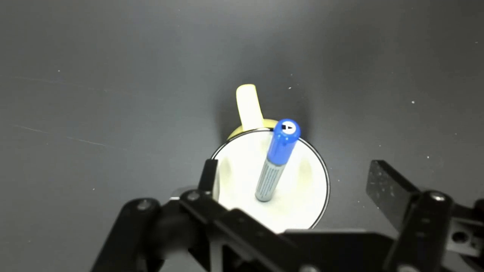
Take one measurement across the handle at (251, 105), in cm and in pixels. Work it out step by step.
Physical size ≈ 1.7 cm
Edge pixels: (237, 109), (259, 104)
Size in pixels = √((259 - 237)² + (109 - 104)²) = 23 px
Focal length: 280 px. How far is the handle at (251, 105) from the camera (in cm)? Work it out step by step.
Depth = focal length · physical size / size in pixels = 280 · 1.7 / 23 = 20.7 cm
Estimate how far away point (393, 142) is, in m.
0.284
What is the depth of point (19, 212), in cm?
32.5
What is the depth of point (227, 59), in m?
0.274
